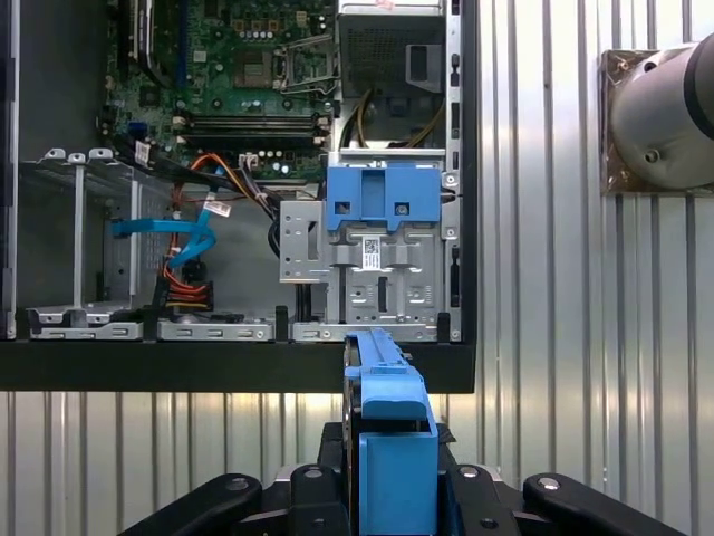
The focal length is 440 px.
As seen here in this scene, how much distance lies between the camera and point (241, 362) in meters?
0.313

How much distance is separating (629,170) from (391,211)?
33.0 centimetres

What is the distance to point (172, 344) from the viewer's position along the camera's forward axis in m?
0.312

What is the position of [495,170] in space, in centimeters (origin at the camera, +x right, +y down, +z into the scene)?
(15.8, -11.5, 49.4)

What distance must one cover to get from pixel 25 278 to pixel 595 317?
54.4 centimetres

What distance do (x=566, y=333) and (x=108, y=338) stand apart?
449 millimetres

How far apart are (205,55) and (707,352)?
64.4cm

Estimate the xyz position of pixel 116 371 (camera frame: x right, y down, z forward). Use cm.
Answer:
(-16.8, 6.9, 31.1)

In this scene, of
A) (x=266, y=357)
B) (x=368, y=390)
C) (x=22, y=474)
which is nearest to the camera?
(x=368, y=390)

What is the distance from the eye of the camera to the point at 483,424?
1.612ft

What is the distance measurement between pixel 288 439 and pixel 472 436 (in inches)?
8.01

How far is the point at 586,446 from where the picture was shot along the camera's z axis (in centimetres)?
49.0

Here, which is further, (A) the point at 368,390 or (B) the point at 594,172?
(B) the point at 594,172

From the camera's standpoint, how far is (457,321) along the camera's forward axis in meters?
0.319

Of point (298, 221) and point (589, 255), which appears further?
point (589, 255)

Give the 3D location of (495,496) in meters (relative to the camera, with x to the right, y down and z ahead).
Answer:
(0.032, 0.051, 0.099)

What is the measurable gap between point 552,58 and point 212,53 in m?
0.377

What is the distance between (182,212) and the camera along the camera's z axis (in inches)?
16.32

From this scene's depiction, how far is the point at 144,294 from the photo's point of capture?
0.356 m

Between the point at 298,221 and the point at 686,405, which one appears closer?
the point at 298,221

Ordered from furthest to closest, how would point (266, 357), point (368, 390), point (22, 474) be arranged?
1. point (22, 474)
2. point (266, 357)
3. point (368, 390)

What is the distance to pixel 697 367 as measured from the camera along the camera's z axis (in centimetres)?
49.2

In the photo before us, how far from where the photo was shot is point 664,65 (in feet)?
1.409
